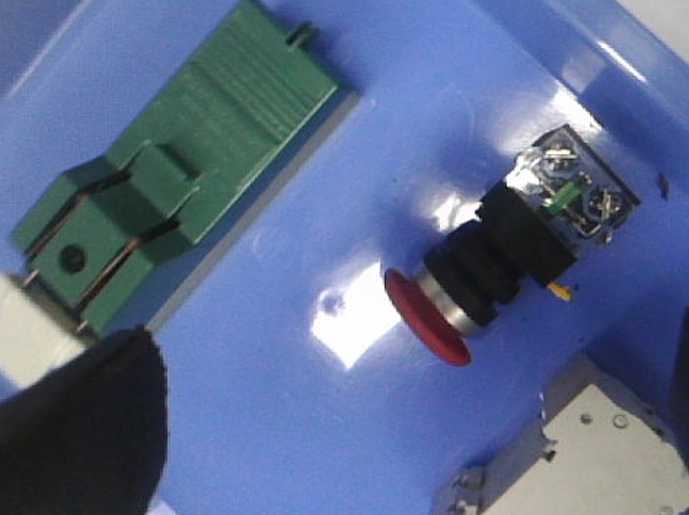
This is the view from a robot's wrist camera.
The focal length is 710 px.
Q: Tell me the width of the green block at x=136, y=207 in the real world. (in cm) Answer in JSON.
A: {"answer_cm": 4.1}
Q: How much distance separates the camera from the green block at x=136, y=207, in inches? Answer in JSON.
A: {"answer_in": 8.6}
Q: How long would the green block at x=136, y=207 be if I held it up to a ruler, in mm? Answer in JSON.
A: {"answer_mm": 106}
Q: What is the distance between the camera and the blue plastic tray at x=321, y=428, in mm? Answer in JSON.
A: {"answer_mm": 252}
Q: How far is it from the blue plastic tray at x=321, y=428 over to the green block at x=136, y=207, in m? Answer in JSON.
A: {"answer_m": 0.099}
